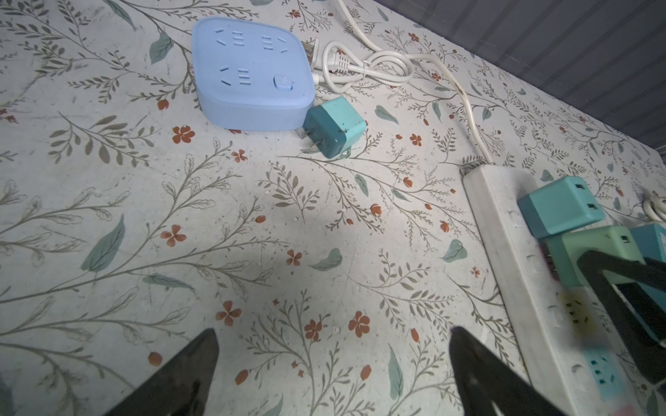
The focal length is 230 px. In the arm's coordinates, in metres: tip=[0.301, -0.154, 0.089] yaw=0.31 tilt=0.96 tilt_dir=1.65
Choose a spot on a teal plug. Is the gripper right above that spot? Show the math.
Teal plug: pixel (334, 124)
Going straight down, the gripper lands at: (296, 338)
Offset right in the picture ≈ 0.017 m
Offset up in the picture ≈ 0.156 m
Picture right, in the arm's axes = (cos(yaw), sin(yaw)) = (cos(0.31), sin(0.31)) = (0.952, 0.305)
Picture up, in the arm's axes = (-sin(yaw), cos(yaw)) = (-0.305, 0.952)
Move = offset right × picture right + offset up × picture up = 0.017 × (0.952, 0.305) + 0.156 × (-0.305, 0.952) = (-0.031, 0.154) m
New position = tip + move = (0.301, -0.154) + (-0.031, 0.154) = (0.270, 0.000) m
Length of the move = √((-0.031)² + 0.154²) = 0.157 m
Lined up (within 0.02 m)? 0.157 ≥ 0.02, so no
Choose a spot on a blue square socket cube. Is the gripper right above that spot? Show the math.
Blue square socket cube: pixel (558, 208)
Going straight down, the gripper lands at: (296, 338)
Offset right in the picture ≈ 0.218 m
Offset up in the picture ≈ 0.094 m
Picture right, in the arm's axes = (cos(yaw), sin(yaw)) = (cos(0.31), sin(0.31)) = (0.952, 0.305)
Picture up, in the arm's axes = (-sin(yaw), cos(yaw)) = (-0.305, 0.952)
Move = offset right × picture right + offset up × picture up = 0.218 × (0.952, 0.305) + 0.094 × (-0.305, 0.952) = (0.179, 0.156) m
New position = tip + move = (0.301, -0.154) + (0.179, 0.156) = (0.480, 0.002) m
Length of the move = √(0.179² + 0.156²) = 0.237 m
Lined up (within 0.02 m)? 0.237 ≥ 0.02, so no
